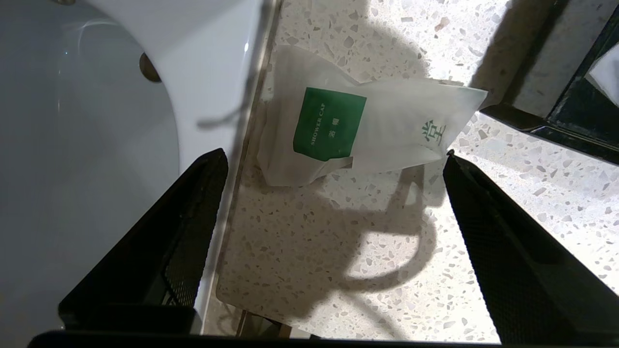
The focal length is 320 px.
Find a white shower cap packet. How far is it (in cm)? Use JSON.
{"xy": [367, 125], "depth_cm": 12.3}
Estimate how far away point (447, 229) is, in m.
0.168
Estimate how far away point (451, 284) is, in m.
0.178
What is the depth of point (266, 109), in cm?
15.9
